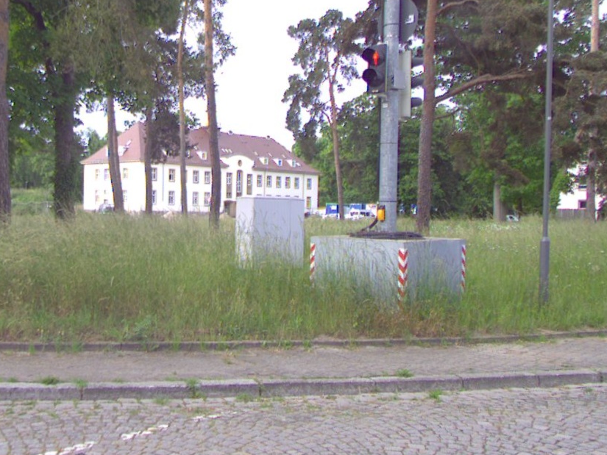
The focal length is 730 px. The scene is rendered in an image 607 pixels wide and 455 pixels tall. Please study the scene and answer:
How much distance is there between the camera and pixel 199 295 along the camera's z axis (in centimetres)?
829

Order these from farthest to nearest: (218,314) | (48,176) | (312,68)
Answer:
1. (312,68)
2. (48,176)
3. (218,314)

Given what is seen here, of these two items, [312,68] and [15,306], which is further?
[312,68]

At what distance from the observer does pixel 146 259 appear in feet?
28.1

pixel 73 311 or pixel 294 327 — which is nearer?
pixel 73 311

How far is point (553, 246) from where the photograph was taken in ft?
39.8

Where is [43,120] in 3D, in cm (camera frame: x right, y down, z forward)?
(-669, -269, 1800)

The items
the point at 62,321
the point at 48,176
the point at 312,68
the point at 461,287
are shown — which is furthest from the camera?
the point at 312,68

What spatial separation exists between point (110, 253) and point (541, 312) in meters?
5.39

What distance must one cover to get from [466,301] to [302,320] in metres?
2.07

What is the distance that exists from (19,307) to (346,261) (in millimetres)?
3911

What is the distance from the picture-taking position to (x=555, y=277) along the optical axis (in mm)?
10147

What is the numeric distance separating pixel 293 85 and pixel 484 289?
64946 millimetres

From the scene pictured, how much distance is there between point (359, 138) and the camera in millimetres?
78387

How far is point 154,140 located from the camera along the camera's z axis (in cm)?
6011

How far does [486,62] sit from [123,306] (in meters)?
22.2

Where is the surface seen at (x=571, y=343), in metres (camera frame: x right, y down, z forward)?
(2.91, 1.25, 9.04)

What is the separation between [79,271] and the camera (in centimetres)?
796

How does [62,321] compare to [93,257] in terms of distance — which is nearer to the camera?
[62,321]

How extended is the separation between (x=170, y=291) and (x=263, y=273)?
4.50 ft

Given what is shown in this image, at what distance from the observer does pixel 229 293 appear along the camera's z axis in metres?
8.89

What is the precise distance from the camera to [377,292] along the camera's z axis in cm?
872

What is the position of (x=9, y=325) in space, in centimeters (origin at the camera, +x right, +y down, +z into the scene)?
(-305, 99, 722)
